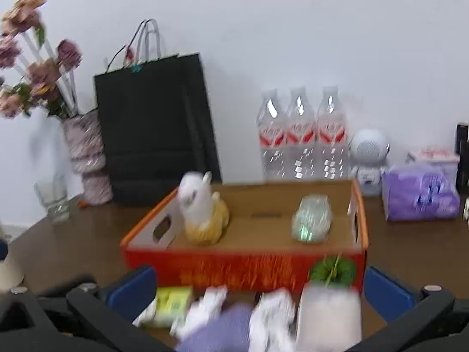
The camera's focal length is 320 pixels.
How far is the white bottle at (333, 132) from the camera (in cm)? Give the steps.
Real span ~ 5.7 cm
Endpoints: (317, 133), (346, 132)
Apparent span = sqrt((346 - 317)**2 + (133 - 132)**2) = 29 px
Depth = focal length * real span / apparent span = 320 * 5.7 / 29 = 62.9 cm
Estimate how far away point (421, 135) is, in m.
0.630
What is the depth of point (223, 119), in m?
0.711
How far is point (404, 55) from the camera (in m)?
0.572
